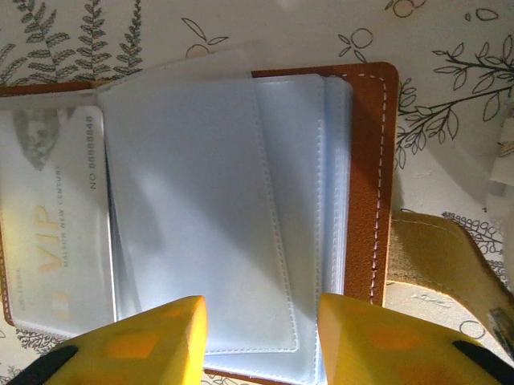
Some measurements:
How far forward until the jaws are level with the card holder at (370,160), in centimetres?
about 1.4 centimetres
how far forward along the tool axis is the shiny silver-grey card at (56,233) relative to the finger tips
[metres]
about 0.031 metres
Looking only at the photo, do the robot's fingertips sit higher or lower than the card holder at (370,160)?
lower
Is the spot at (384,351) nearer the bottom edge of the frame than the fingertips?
yes
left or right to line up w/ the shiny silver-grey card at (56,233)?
left
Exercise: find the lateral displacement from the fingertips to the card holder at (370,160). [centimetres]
3.0 centimetres right
